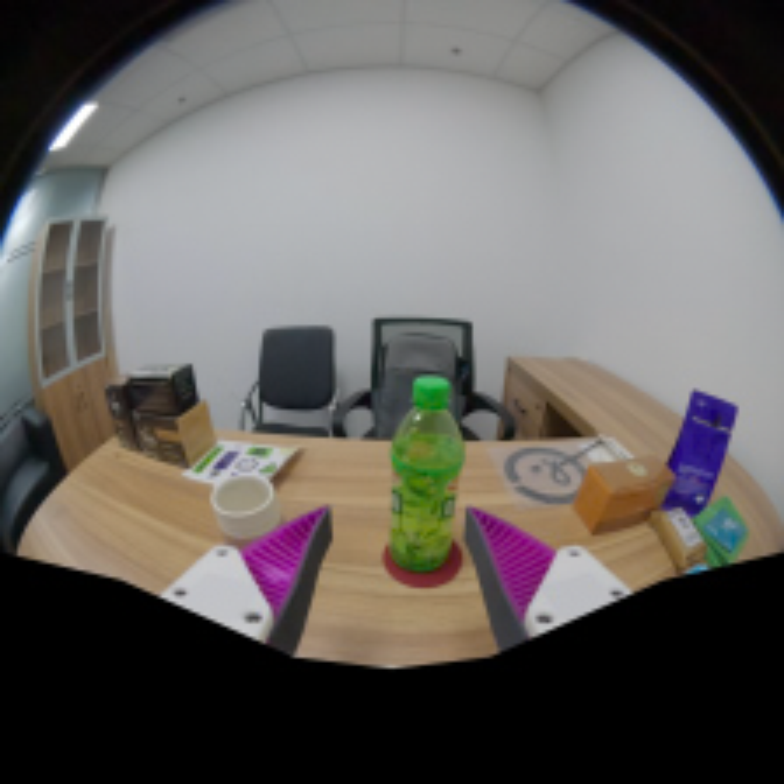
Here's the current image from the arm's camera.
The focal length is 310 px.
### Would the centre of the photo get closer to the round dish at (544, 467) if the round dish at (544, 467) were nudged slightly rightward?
no

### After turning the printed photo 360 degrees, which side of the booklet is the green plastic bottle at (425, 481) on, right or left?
right

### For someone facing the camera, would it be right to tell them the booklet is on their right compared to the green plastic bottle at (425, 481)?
yes

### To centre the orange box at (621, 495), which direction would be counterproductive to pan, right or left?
left

